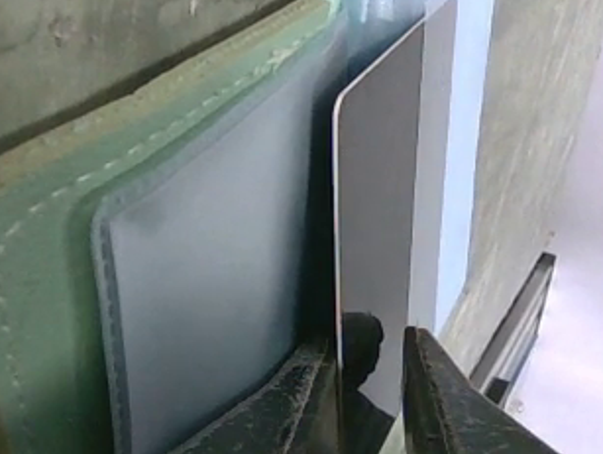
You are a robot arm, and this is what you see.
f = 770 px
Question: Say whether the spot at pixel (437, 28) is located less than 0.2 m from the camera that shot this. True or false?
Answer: true

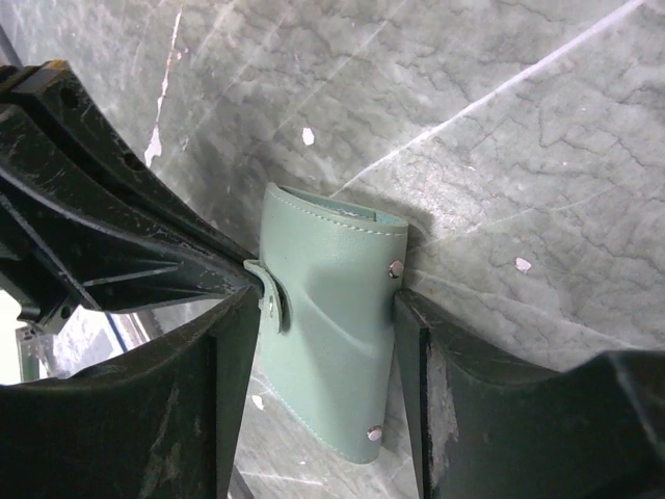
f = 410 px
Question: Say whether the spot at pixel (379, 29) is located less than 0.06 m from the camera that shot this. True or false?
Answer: false

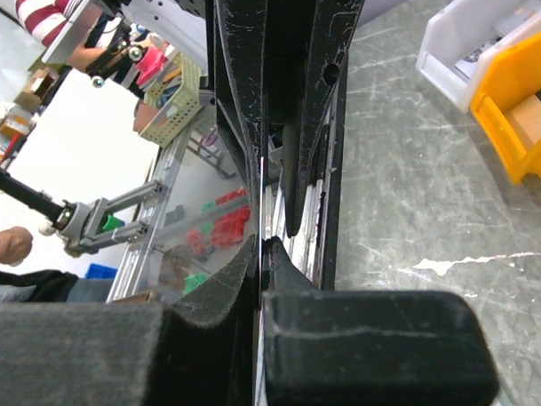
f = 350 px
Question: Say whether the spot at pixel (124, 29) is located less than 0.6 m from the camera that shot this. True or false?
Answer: false

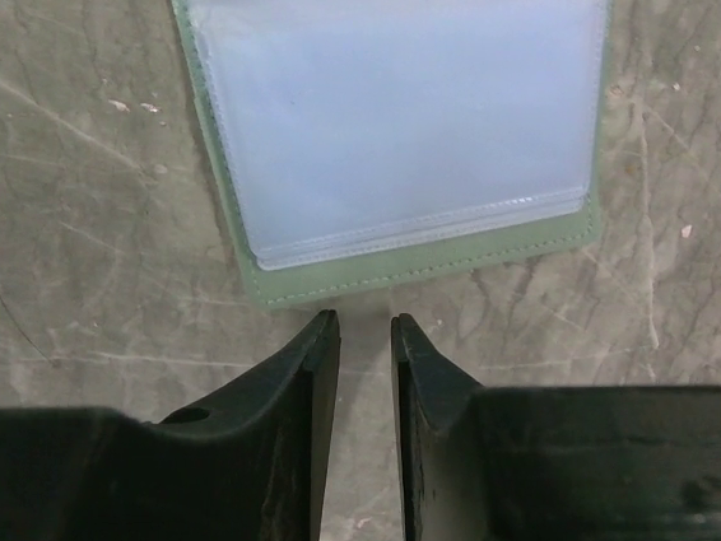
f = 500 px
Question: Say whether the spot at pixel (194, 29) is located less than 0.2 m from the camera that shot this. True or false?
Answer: true

